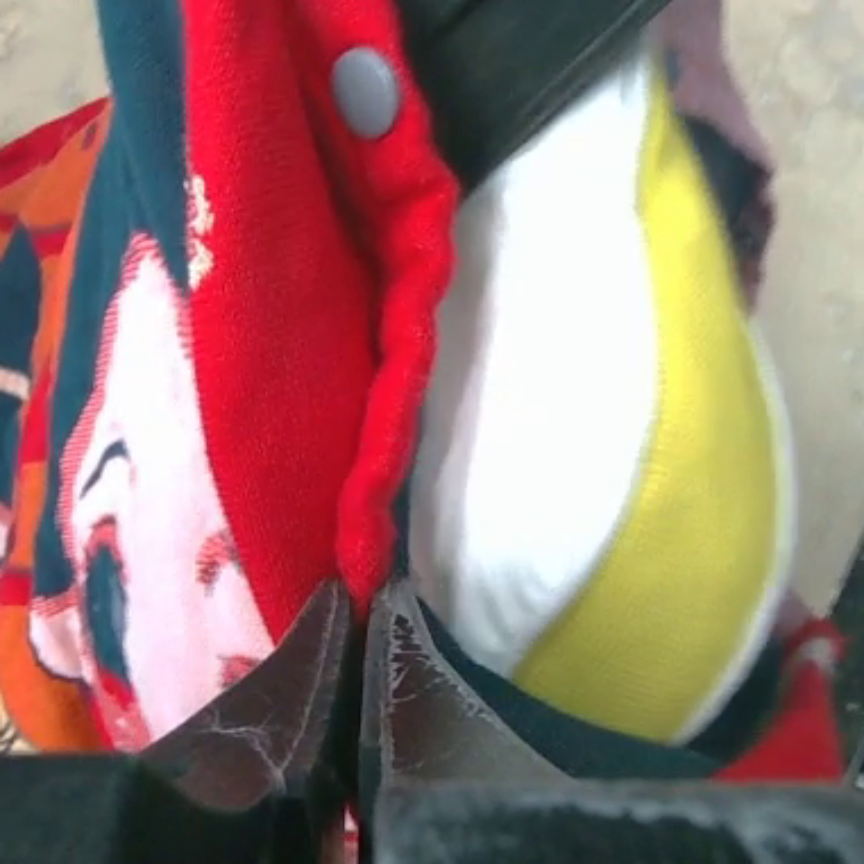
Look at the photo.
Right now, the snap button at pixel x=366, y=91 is 8 cm from the gripper tips.
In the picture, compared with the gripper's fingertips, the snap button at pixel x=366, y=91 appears higher.
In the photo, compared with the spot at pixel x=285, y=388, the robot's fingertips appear lower.
